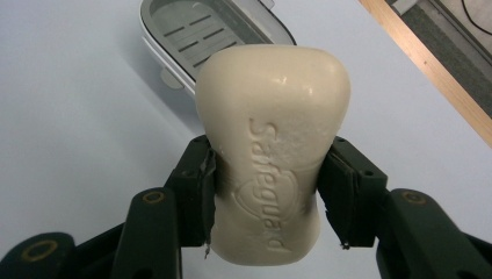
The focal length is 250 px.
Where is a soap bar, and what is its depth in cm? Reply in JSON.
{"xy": [272, 92], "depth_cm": 7.2}
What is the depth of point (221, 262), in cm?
20.4
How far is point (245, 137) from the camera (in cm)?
7.9
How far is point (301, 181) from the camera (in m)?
0.086
